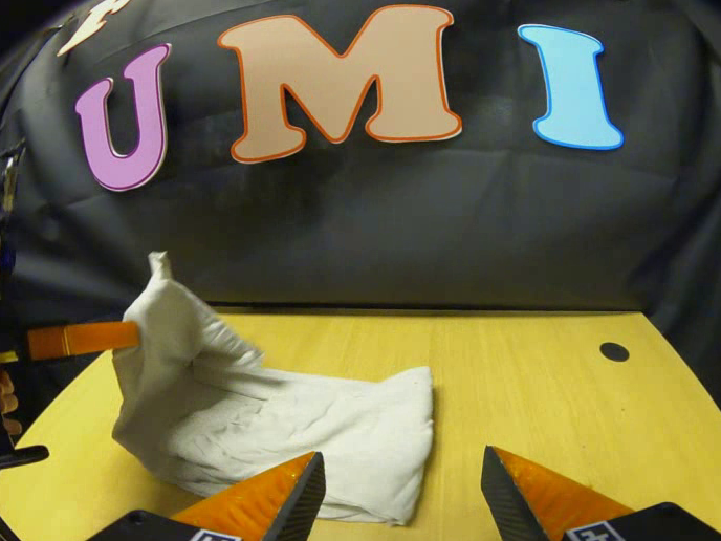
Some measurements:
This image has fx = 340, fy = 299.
- What distance is the yellow wooden table at <563, 403> from the camera at, in centimetres? Reply in plain English.
- It's 36 centimeters away.
- Give me the range from the camera to the off-white cloth trousers at <269, 424>. Use centimetres. Reply in plain English.
- It's 36 centimeters away.
- Could you estimate how far the spot at pixel <594, 236> is from the camera, in centimetres? Reply in plain English.
- Roughly 50 centimeters.
- Guess how far the spot at pixel <233, 399> is from the lens. Use centimetres. Reply in plain English.
- Looks like 41 centimeters.
- In three-dimensional space, how far apart are the yellow wooden table at <563, 403> and the off-white cloth trousers at <269, 424>, in centimetres? Reply in plain English.
- About 39 centimeters apart.
- please estimate depth for the spot at pixel <208, 432>
Use centimetres. Reply in plain English.
- Maybe 34 centimeters.
- Tell me the distance from the camera to the spot at pixel <257, 424>. Use centimetres. Reply in plain English.
- Roughly 36 centimeters from the viewpoint.
- Need depth of the spot at pixel <526, 278> from the camera. Use centimetres. Reply in plain English.
- 57 centimeters or so.
